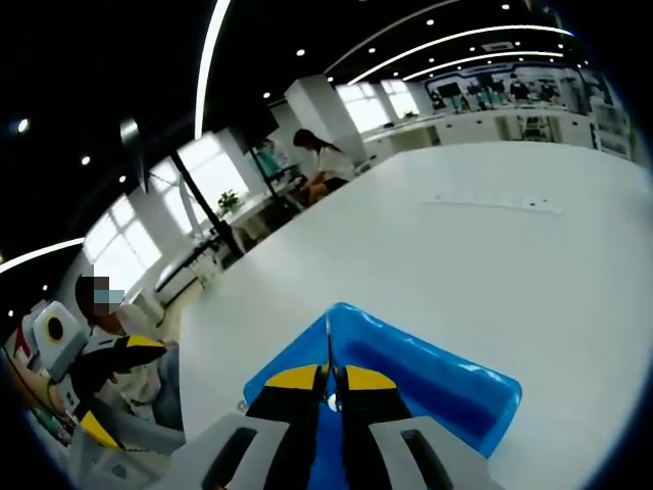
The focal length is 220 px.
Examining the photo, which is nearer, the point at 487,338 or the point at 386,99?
the point at 487,338

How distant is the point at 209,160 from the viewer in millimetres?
3468

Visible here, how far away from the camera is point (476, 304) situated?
0.17m

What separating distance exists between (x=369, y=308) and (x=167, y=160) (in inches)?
184.75

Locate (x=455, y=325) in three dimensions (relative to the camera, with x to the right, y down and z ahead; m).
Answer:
(0.118, 0.060, 0.171)

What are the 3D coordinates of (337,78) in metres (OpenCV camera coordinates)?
(0.183, -4.333, 3.711)

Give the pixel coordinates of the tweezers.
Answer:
(331, 357)

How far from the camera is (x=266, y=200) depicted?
6.488 ft

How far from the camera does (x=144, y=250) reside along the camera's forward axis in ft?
9.90

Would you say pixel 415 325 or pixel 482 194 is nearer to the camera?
pixel 415 325

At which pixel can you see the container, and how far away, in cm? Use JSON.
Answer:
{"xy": [439, 383], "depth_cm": 12.3}

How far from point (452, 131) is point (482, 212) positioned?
2.39 meters

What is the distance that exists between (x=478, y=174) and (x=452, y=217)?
0.743ft

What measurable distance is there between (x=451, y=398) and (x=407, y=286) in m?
0.15

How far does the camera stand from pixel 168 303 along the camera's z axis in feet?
11.22

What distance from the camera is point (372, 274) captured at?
0.968ft

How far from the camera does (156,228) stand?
3.11 metres

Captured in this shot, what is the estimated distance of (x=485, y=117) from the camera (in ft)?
4.71

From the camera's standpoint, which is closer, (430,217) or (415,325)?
(415,325)
